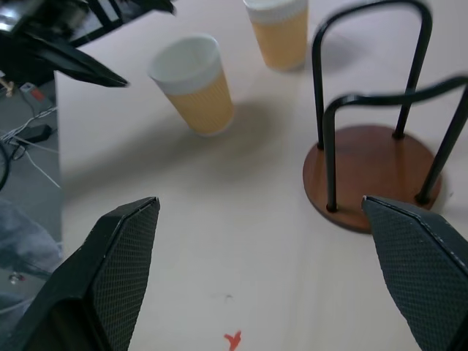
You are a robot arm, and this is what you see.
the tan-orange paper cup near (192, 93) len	0.104 metres
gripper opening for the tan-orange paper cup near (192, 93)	0.061 metres
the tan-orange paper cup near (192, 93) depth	0.281 metres
